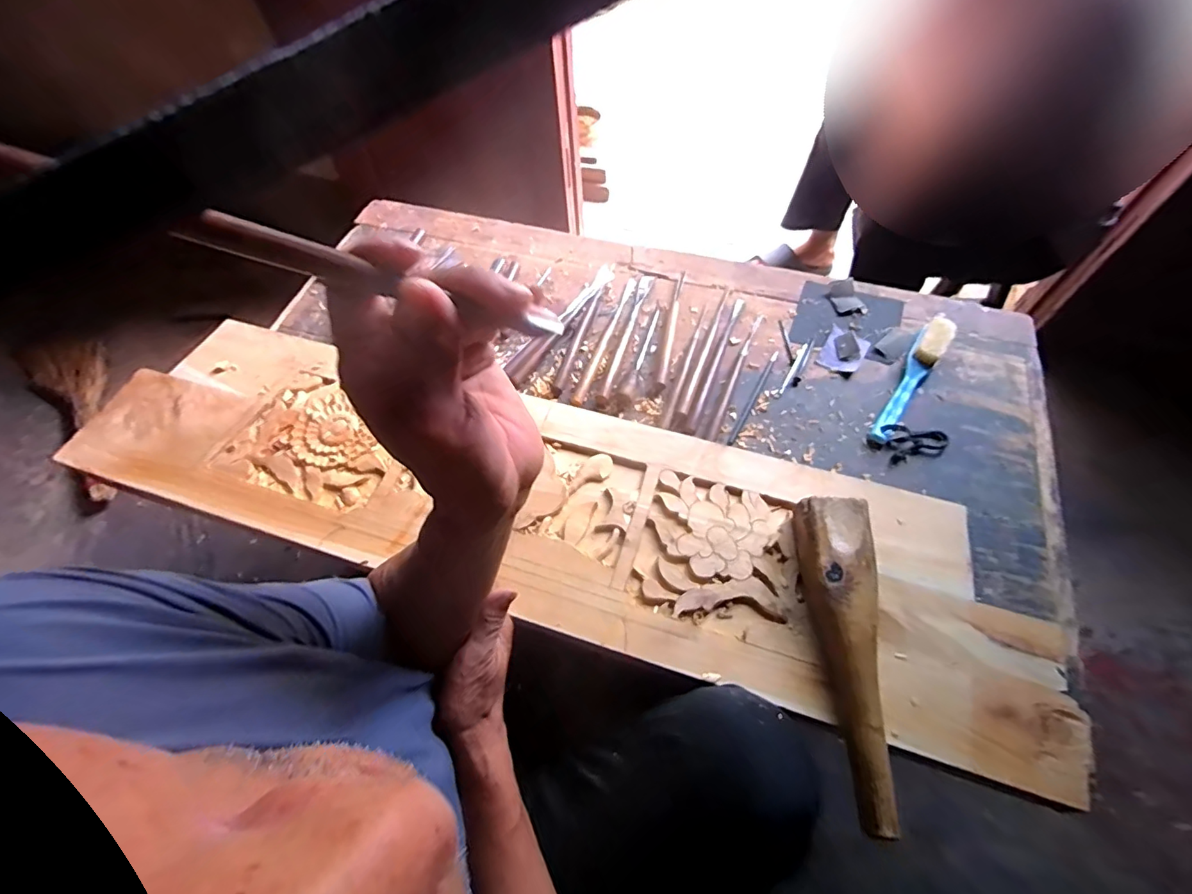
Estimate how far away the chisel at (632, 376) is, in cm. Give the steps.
Opposite edges: (657, 306), (618, 412)
Real size ≈ 16.1 cm
Size in pixels = √((657 − 618)² + (412 − 306)²) = 113 px
Focal length ≈ 510 px
Distance from the camera = focal length × real size ÷ size in pixels = 510 × 16.1 ÷ 113 = 72.7 cm
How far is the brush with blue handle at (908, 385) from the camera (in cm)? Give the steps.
Opposite edges: (947, 317), (869, 445)
Real size ≈ 20.0 cm
Size in pixels = √((947 − 869)² + (445 − 317)²) = 150 px
Distance from the camera = focal length × real size ÷ size in pixels = 510 × 20.0 ÷ 150 = 68.0 cm
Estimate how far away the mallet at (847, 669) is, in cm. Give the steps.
Opposite edges: (827, 497), (877, 838)
Real size ≈ 31.3 cm
Size in pixels = √((877 − 827)² + (838 − 497)²) = 345 px
Distance from the camera = focal length × real size ÷ size in pixels = 510 × 31.3 ÷ 345 = 46.3 cm
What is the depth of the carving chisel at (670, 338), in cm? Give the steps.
Opposite edges: (680, 273), (659, 392)
Real size ≈ 17.8 cm
Size in pixels = √((680 − 659)² + (392 − 273)²) = 121 px
Distance from the camera = focal length × real size ÷ size in pixels = 510 × 17.8 ÷ 121 = 75.0 cm
